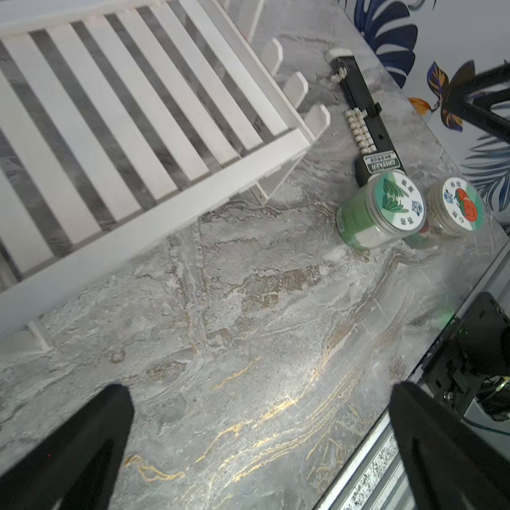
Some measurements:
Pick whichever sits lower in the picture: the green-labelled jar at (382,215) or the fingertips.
the fingertips
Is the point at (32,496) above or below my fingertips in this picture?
below
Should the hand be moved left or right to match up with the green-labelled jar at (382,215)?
right
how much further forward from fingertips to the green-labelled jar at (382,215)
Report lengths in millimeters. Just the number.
263
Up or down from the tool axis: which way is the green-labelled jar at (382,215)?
down
